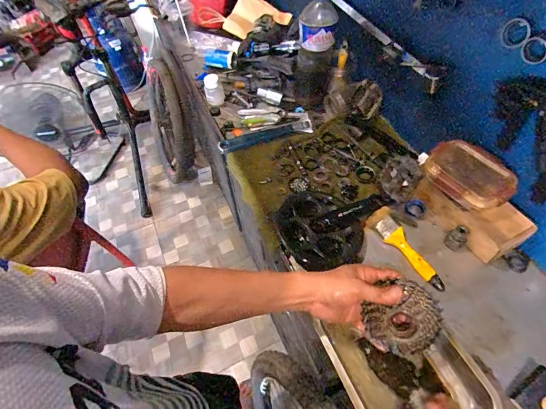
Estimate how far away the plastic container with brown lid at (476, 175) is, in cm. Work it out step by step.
Edges: (432, 150), (509, 201)
Physical size ≈ 17.0 cm
Size in the image = sqrt((509 - 432)^2 + (201 - 150)^2) = 92 px
Focal length ≈ 320 px
Depth = focal length * physical size / size in the image = 320 * 17.0 / 92 = 59.1 cm
